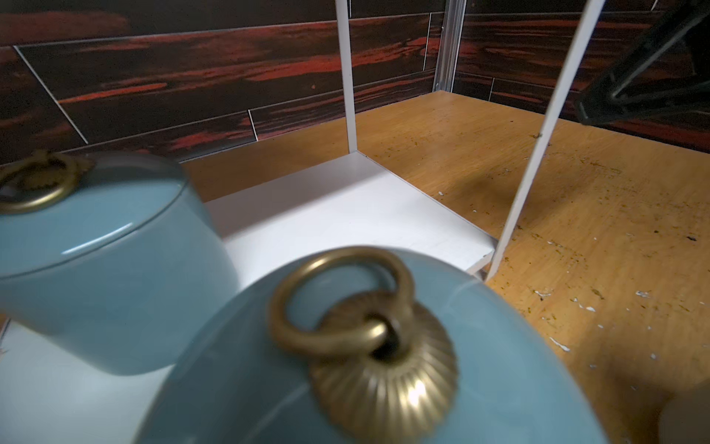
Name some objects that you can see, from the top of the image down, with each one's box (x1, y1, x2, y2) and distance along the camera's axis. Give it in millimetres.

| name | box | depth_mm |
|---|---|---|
| white shelf rack | [0, 0, 604, 444] | 209 |
| blue ceramic jar | [0, 153, 237, 375] | 90 |

